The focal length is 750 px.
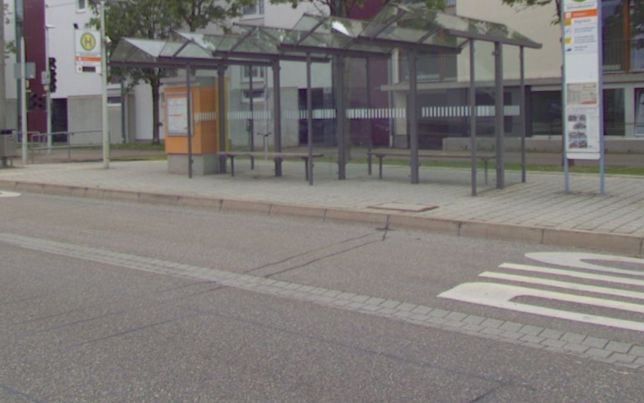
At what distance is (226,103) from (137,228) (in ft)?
19.1

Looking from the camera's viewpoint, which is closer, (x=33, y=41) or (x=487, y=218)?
(x=487, y=218)

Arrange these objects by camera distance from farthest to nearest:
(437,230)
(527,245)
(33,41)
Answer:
(33,41), (437,230), (527,245)

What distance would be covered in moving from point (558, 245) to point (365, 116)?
5.53m

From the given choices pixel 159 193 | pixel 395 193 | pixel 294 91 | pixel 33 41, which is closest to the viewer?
pixel 395 193

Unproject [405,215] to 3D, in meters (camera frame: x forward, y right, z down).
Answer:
(9.60, 1.03, 0.15)

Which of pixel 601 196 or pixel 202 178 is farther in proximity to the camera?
pixel 202 178

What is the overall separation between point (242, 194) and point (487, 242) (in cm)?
468

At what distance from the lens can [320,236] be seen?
9.23 metres

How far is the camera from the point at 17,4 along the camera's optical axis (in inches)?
1548

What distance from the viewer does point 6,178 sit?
16.0m

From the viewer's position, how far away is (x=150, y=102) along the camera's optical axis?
35734 millimetres

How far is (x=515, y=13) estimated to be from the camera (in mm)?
25974

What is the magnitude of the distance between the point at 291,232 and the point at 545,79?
16997 mm

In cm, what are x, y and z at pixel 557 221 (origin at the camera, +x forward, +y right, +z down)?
(895, 269, 21)

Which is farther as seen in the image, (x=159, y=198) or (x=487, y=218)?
(x=159, y=198)

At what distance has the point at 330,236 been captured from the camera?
30.4ft

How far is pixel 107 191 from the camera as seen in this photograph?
13.2 m

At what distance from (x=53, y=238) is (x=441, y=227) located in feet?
16.4

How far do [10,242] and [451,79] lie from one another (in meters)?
20.9

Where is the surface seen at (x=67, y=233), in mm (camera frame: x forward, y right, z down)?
(10011, -3448, 431)

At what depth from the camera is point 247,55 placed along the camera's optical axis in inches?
534

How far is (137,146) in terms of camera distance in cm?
3402
